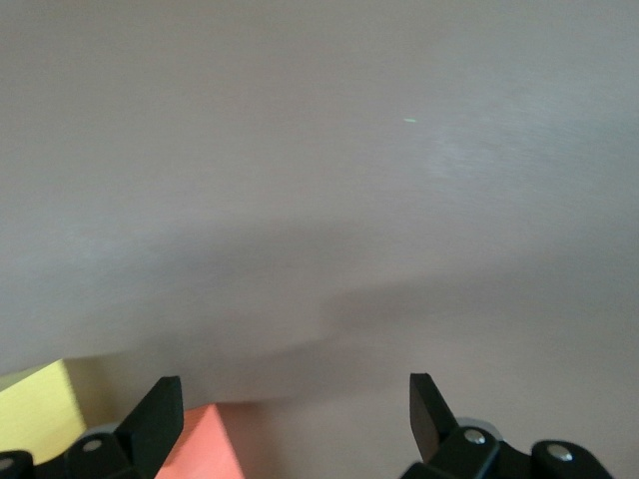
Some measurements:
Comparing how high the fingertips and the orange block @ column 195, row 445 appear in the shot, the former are higher.
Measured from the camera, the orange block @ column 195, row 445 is 214mm away.
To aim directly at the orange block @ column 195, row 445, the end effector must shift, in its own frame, down.
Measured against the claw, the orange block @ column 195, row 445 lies left.
